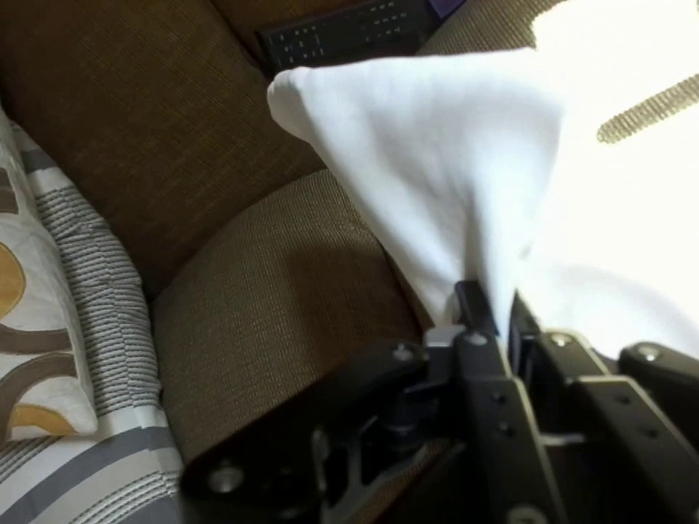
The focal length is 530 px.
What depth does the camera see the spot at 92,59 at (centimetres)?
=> 57.3 centimetres
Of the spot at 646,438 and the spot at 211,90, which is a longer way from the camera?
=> the spot at 211,90
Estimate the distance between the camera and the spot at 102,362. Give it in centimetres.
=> 56.4 centimetres
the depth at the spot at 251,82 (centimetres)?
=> 61.4 centimetres
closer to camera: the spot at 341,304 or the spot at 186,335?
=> the spot at 341,304
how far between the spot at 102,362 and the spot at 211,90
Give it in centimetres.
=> 31.1 centimetres
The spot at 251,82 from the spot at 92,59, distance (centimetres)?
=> 16.0 centimetres
